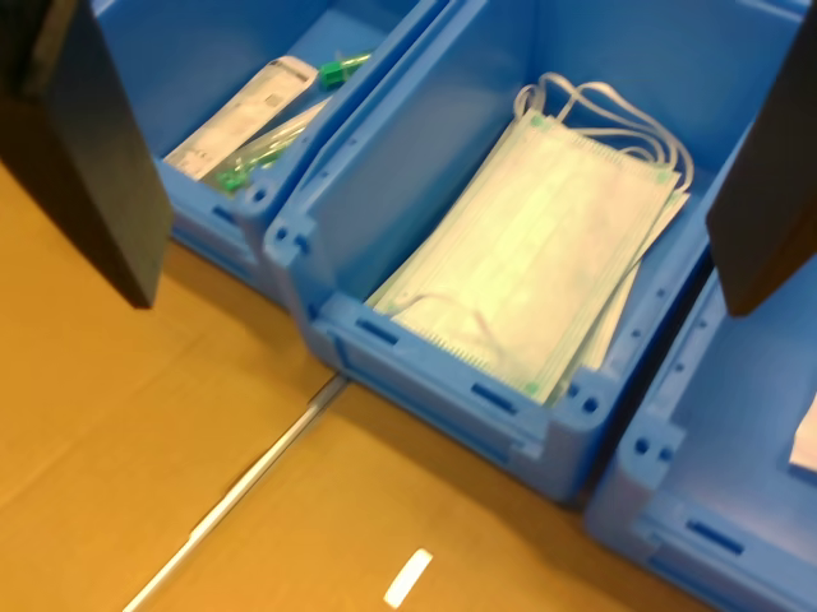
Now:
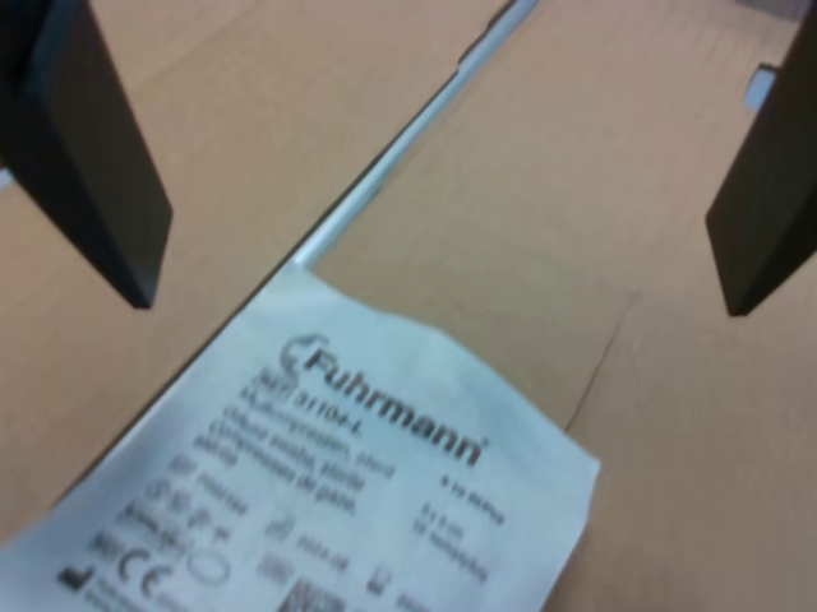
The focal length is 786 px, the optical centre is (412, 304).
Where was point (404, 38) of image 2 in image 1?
[154, 509]
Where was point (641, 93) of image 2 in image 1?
[305, 586]
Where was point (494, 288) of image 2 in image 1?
out of view
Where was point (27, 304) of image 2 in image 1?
out of view
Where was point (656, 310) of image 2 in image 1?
out of view
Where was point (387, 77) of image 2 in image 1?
[127, 552]
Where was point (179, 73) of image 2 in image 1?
out of view
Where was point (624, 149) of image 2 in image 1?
out of view
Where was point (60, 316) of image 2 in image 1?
out of view
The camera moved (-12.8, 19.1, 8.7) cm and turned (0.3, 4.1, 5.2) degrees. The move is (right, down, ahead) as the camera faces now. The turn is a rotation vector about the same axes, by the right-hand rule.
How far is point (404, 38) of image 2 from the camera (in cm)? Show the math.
In image 1: (154, 509)
Lens distortion: small
With the camera's turn undone = (154, 509) rotated by (-0.3, -4.1, -5.2) degrees = (110, 545)
Disparity in y = 545 - 38 = 507 px
Pixels from centre = 545 - 304 = 241 px
Depth = (focal length · move down - pixels from centre · move ahead) / disparity = (786 · 19.1 - 241 · 8.7) / 507 = (15012.6 - 2096.7) / 507 = 12915.9 / 507 = 25.5 cm
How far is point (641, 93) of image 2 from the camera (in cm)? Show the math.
In image 1: (305, 586)
Lens distortion: small
With the camera's turn undone = (305, 586) rotated by (-0.3, -4.1, -5.2) degrees = (274, 605)
Disparity in y = 605 - 93 = 512 px
Pixels from centre = 605 - 304 = 301 px
Depth = (focal length · move down - pixels from centre · move ahead) / disparity = (786 · 19.1 - 301 · 8.7) / 512 = (15012.6 - 2618.7) / 512 = 12393.9 / 512 = 24.2 cm
